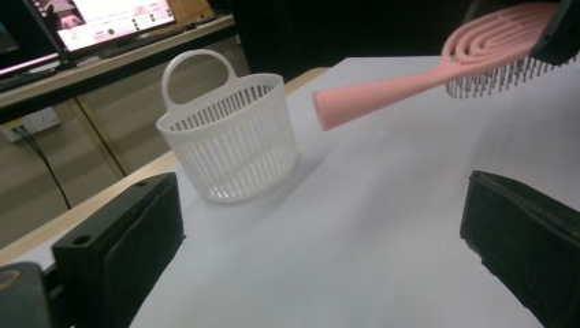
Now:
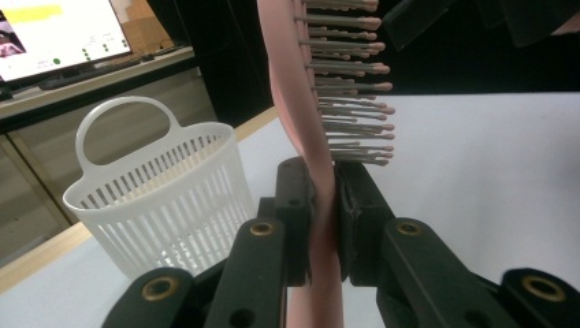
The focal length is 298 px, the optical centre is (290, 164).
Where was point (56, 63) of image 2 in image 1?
[111, 33]
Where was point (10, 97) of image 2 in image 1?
[75, 66]
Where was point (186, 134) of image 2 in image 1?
[241, 84]
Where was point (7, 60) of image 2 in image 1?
[71, 32]
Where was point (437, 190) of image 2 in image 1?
[457, 134]
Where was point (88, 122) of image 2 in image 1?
[170, 69]
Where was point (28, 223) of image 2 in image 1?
[94, 177]
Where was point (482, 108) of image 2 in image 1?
hidden
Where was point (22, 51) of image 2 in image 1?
[83, 22]
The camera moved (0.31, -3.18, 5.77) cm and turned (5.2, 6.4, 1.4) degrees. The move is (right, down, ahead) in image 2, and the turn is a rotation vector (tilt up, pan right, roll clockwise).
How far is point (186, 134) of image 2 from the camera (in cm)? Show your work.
In image 1: (241, 84)
Lens distortion: small
With the camera's turn undone = (241, 84) rotated by (-5.2, -6.4, -1.4) degrees = (206, 112)
Disparity in y = 112 - 134 = -22 px
Pixels from centre = 112 - 164 = -52 px
Depth = (focal length * move down - pixels from centre * move ahead) / disparity = (298 * (-3.18) - (-52) * 5.77) / (-22) = (-947.64 - (-300.04)) / (-22) = -647.6 / (-22) = 29.4 cm
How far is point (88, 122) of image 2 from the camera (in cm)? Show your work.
In image 1: (170, 69)
Lens distortion: small
With the camera's turn undone = (170, 69) rotated by (-5.2, -6.4, -1.4) degrees = (131, 97)
Disparity in x = 131 - 88 = 43 px
Pixels from centre = 131 - 290 = -159 px
Depth = (focal length * move right - pixels from centre * move ahead) / disparity = (298 * 0.31 - (-159) * 5.77) / 43 = (92.38 - (-917.43)) / 43 = 1009.81 / 43 = 23.5 cm
